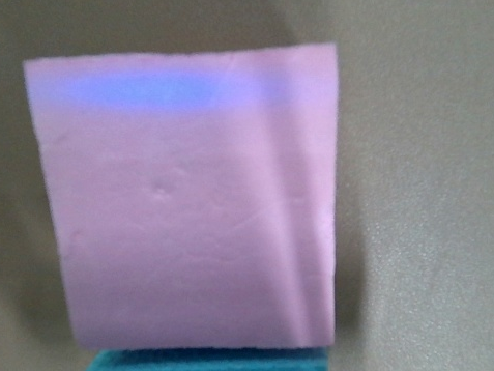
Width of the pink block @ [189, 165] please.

I'd say 0.058 m.

